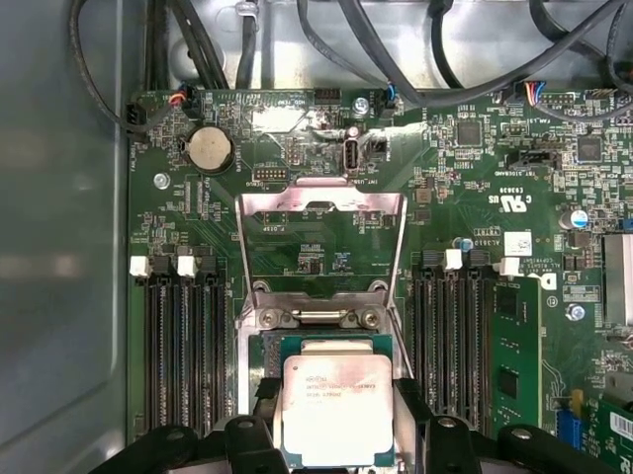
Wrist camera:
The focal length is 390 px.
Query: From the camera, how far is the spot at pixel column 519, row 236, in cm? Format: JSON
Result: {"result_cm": 18.5}
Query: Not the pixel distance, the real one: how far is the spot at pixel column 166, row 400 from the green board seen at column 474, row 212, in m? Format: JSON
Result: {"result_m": 0.168}
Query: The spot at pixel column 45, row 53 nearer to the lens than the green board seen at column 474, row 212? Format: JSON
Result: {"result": true}
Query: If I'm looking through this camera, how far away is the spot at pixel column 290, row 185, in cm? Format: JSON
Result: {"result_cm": 17.8}
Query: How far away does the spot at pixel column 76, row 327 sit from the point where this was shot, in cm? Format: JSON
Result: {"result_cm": 14.9}
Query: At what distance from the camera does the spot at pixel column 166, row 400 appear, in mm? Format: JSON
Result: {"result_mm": 180}
